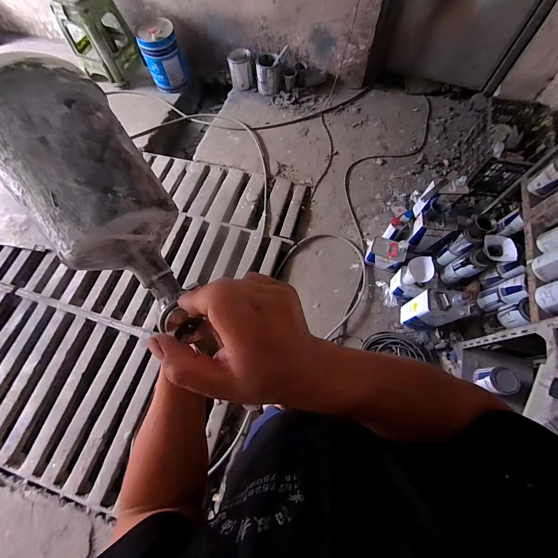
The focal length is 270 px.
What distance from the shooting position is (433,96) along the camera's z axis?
2.149 metres

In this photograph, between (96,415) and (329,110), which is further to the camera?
(329,110)

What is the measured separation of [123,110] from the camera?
2.111m

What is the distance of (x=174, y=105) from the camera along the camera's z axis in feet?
7.204

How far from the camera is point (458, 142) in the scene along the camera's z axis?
1932 millimetres

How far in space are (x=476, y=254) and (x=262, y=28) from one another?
210.4cm

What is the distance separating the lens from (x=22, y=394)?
141.8 centimetres

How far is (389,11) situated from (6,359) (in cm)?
311.6

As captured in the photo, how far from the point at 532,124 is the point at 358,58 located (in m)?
1.235

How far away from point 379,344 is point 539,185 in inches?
38.01

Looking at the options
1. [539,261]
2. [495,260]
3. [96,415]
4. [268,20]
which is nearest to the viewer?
[539,261]

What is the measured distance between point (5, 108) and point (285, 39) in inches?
96.99

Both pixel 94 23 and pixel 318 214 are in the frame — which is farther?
pixel 94 23

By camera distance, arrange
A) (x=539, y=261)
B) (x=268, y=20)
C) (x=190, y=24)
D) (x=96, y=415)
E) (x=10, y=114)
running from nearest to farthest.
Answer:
1. (x=10, y=114)
2. (x=539, y=261)
3. (x=96, y=415)
4. (x=268, y=20)
5. (x=190, y=24)

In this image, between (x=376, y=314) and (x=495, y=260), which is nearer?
(x=495, y=260)

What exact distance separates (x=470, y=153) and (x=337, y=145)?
2.904ft

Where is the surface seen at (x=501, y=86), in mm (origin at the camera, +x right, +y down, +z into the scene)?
(1646, -1419, 1992)

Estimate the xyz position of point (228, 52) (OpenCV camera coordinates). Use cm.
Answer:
(-39.8, -179.1, 213.7)

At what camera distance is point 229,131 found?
79.03 inches

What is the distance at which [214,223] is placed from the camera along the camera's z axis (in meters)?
1.700

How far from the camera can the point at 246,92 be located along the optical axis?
2.151m

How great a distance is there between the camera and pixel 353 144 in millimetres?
1929

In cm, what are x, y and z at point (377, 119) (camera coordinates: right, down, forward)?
(74.8, -120.7, 204.4)
